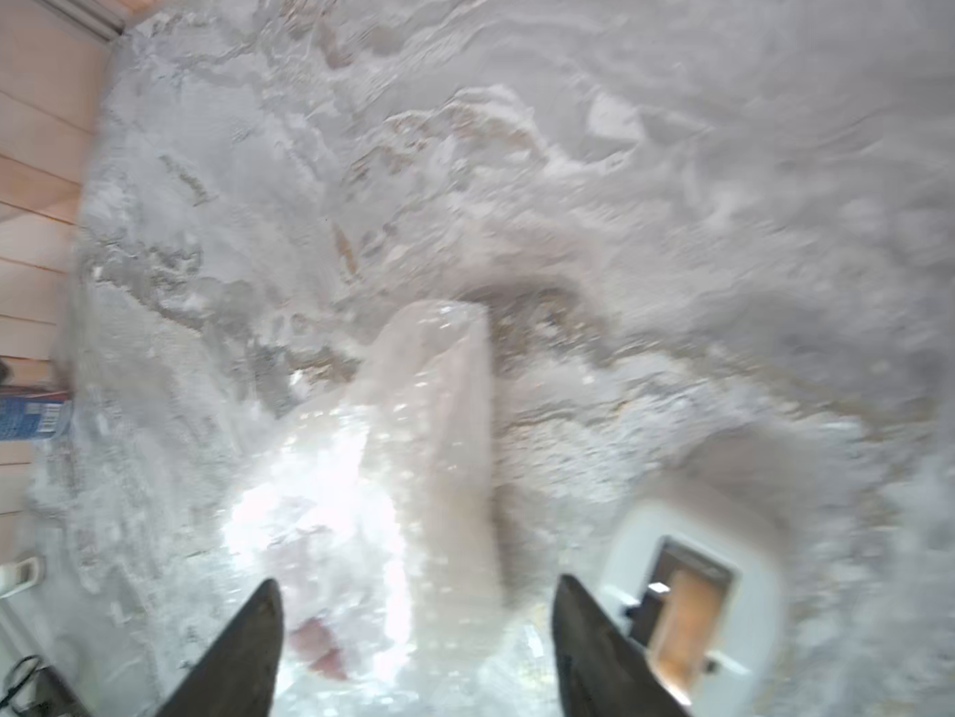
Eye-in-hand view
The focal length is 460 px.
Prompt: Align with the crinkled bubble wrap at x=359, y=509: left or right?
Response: left

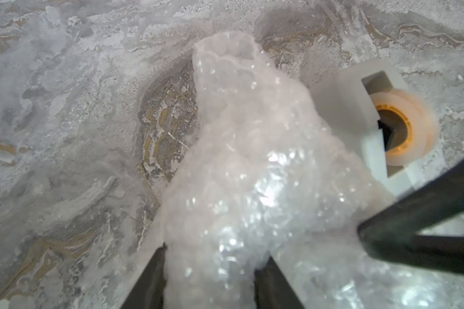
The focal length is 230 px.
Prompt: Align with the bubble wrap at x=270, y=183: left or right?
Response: right

